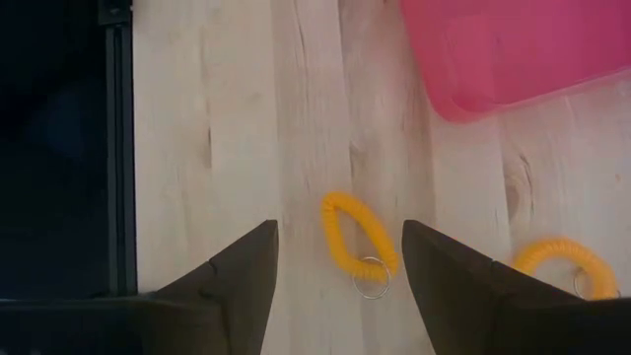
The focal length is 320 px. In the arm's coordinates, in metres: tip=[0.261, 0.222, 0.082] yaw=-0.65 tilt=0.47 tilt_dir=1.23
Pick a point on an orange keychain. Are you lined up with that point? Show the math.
Orange keychain: at (357, 237)
Going straight down, the gripper lands at: (351, 222)
Error right in the picture ≈ 0.004 m
Error up in the picture ≈ -0.008 m
Picture right, in the arm's axes = (cos(yaw), sin(yaw)) = (cos(-0.65), sin(-0.65)) = (0.796, -0.605)
Picture up, in the arm's axes = (-sin(yaw), cos(yaw)) = (0.605, 0.796)
Move = error right × picture right + error up × picture up = 0.004 × (0.796, -0.605) + (-0.008) × (0.605, 0.796) = (-0.002, -0.009) m
Goal = tip + move = (0.261, 0.222) + (-0.002, -0.009) = (0.259, 0.213) m
Length of the move = √((-0.002)² + (-0.009)²) = 0.009 m
Lined up (within 0.02 m)? 0.009 < 0.02, so yes
